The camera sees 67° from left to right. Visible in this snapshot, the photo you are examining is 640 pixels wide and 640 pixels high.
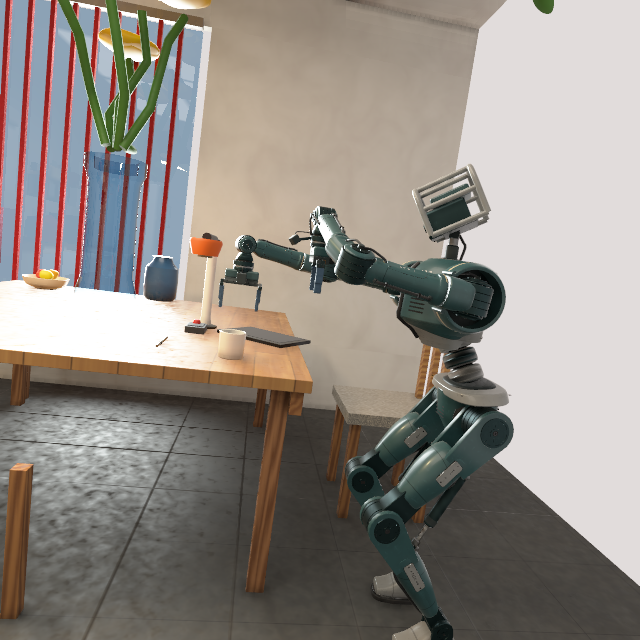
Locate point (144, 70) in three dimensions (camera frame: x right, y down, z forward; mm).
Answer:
(-1040, -1479, 2847)

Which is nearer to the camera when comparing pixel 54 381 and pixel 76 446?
pixel 76 446

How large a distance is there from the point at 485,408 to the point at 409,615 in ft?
2.620

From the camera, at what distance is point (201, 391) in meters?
3.607

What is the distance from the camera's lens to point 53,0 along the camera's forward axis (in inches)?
121.60

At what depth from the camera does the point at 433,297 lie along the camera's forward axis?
116.4 centimetres

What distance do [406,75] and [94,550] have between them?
3.446 meters

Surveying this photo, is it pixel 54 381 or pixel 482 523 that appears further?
pixel 54 381

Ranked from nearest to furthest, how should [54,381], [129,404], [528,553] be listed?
[528,553] → [129,404] → [54,381]

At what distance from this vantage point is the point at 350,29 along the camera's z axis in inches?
133.37

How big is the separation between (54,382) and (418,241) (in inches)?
113.04

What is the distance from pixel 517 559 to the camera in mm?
2034

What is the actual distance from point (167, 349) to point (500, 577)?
1554 mm

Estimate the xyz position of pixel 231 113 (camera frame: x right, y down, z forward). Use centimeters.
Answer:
(-62.1, -144.8, 336.8)

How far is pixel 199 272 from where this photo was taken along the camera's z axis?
11.443 feet

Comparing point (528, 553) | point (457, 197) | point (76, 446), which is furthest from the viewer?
point (76, 446)

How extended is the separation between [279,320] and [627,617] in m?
2.020

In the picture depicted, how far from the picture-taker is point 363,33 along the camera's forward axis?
3402 millimetres

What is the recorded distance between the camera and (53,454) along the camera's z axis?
2.395 metres

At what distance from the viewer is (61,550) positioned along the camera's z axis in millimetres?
1694

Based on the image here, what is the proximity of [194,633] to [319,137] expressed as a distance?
305.6cm

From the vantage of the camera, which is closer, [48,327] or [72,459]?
[48,327]

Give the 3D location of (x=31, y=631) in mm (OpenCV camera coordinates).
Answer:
(-806, 870, 1341)
